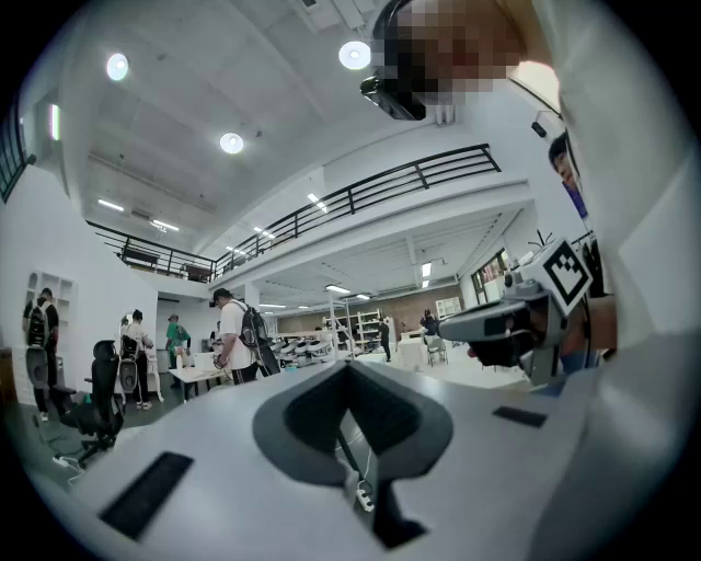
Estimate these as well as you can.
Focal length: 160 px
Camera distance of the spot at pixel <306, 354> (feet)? 8.6 ft
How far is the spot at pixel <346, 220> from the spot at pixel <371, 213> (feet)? 1.3 ft
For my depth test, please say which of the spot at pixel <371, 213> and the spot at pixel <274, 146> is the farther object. the spot at pixel <274, 146>
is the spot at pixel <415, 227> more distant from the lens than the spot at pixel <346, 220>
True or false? false
